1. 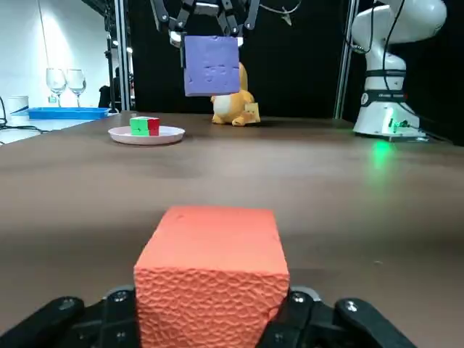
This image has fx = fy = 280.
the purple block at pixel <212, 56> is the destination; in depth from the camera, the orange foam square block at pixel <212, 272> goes farther
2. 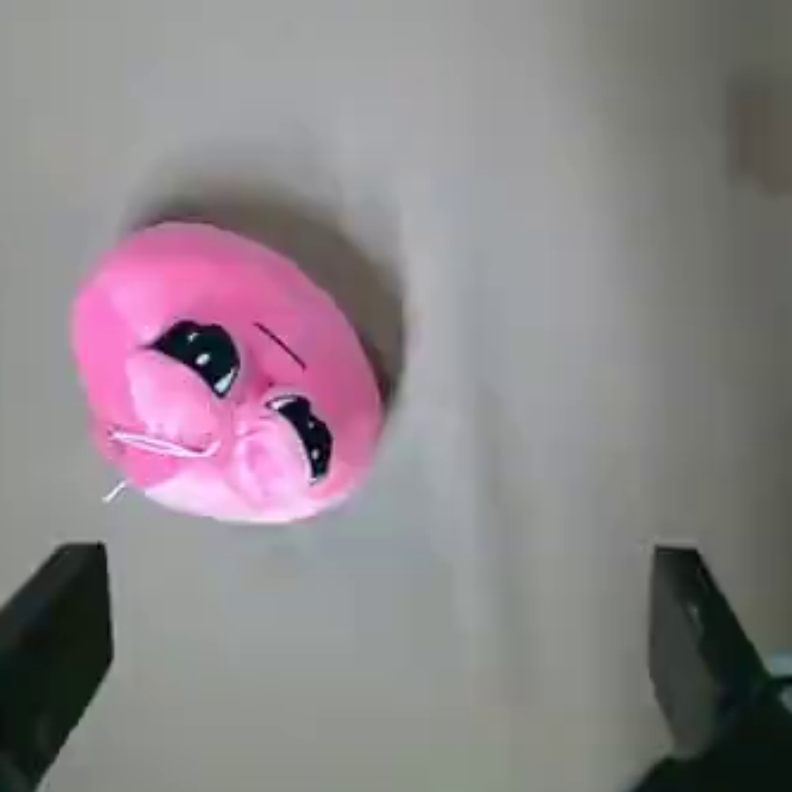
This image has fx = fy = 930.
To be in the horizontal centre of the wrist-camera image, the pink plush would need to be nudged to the right.
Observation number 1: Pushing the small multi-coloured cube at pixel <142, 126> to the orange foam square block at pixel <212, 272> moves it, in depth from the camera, closer
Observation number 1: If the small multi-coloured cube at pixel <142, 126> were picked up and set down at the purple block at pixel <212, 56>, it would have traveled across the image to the right.
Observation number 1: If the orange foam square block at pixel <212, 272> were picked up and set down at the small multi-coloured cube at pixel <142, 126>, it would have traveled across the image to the left.
